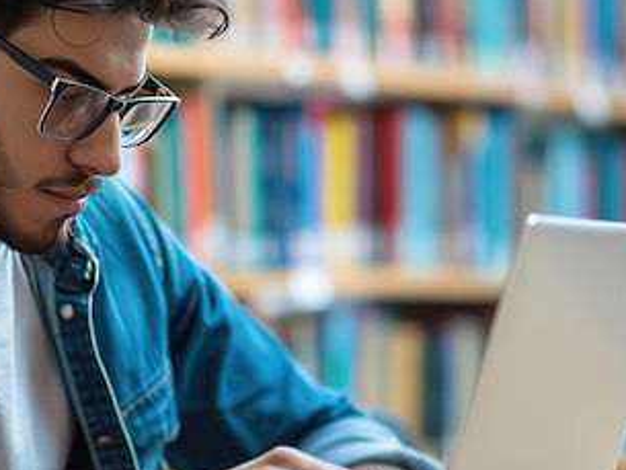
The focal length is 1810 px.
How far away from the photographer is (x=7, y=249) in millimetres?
1601

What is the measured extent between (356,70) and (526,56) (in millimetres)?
506

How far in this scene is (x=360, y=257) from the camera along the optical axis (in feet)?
10.4

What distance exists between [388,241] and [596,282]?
82.5 inches

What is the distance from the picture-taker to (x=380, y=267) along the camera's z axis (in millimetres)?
3194

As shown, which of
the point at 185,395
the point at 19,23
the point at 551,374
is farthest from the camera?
the point at 185,395

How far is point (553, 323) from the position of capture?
1085 mm

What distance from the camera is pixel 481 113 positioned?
11.1 feet

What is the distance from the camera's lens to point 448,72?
327 centimetres

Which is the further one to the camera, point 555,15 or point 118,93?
point 555,15

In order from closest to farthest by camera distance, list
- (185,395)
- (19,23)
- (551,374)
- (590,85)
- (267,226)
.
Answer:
(551,374), (19,23), (185,395), (267,226), (590,85)

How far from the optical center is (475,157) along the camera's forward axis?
3.34 m

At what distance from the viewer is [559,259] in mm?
1067

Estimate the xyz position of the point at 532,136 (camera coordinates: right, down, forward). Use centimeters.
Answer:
(44, -20, 357)

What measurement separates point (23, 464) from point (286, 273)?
142 cm

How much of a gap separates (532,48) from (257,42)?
72 cm

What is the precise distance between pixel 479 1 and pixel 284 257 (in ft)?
2.26

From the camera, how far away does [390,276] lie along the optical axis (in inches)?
125

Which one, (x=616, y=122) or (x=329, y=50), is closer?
(x=329, y=50)

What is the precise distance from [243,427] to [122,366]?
0.17 m

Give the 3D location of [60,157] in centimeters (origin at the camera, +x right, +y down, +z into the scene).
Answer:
(-21, -6, 149)

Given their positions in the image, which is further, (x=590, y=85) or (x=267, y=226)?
(x=590, y=85)

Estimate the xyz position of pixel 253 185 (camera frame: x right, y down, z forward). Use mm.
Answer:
(-99, -82, 2994)
